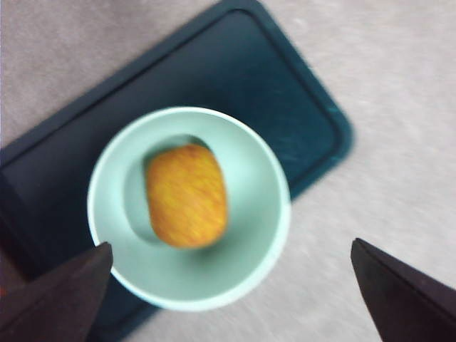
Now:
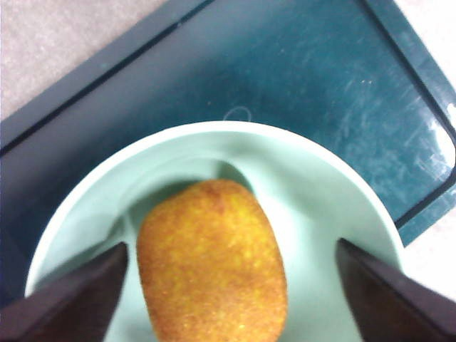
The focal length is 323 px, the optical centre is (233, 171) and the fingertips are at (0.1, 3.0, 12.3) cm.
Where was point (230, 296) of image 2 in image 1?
[194, 200]
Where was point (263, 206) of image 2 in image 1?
[217, 159]
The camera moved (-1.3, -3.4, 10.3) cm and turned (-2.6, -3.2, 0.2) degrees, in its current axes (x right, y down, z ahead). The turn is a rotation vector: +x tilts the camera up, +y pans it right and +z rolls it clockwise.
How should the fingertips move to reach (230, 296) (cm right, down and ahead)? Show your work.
Match in image 1: (194, 200)
Lens distortion: small
With the camera's turn undone = (194, 200) rotated by (2.6, 3.2, -0.2) degrees = (212, 185)
Shift in y = 185 − 296 = -111 px
Pixels from centre = 185 − 171 = 14 px
Depth = (focal length × move down − pixels from centre × move ahead) / shift = (323 × (-3.4) − 14 × 10.3) / (-111) = (-1098.2 − 144.2) / (-111) = -1242.4 / (-111) = 11.2 cm
Right of the camera = (x − centre x) × depth / focal length = (230 − 233) × 11.2 / 323 = -0.1 cm
Down from the camera = (y − centre y) × depth / focal length = (296 − 171) × 11.2 / 323 = 4.3 cm
Offset = (right, down, depth) − fingertips = (-0.1, 4.3, 11.2) − (0.1, 3.0, 12.3) = (-0.2, 1.3, -1.1) cm
Between the fingers? yes
